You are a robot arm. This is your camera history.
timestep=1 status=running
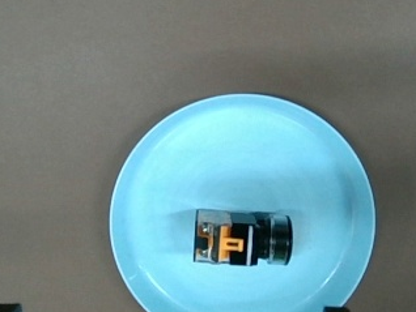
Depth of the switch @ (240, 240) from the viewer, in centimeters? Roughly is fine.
34 cm

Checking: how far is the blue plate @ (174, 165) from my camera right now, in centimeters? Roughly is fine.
36 cm

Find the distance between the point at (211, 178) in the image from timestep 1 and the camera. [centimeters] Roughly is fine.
37 cm

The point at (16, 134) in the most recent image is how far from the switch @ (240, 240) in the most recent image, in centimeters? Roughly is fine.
18 cm

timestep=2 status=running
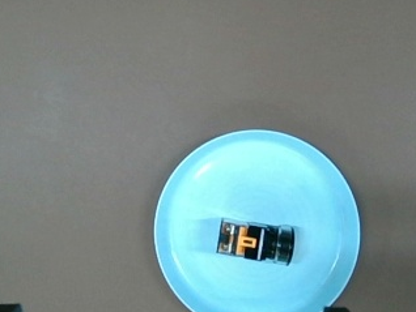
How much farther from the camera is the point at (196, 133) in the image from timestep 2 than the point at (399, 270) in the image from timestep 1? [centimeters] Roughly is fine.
11 cm

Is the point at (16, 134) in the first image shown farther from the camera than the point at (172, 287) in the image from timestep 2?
No

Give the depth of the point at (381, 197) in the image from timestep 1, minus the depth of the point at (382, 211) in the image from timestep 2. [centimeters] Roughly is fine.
-10 cm

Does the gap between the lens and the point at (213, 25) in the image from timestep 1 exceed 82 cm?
No

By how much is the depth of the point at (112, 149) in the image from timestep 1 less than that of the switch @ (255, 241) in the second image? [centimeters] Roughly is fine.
8 cm

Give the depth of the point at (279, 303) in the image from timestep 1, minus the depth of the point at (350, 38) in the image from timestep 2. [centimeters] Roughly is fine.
-10 cm

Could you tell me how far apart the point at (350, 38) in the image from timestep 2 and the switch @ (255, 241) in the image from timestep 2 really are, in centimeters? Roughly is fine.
21 cm

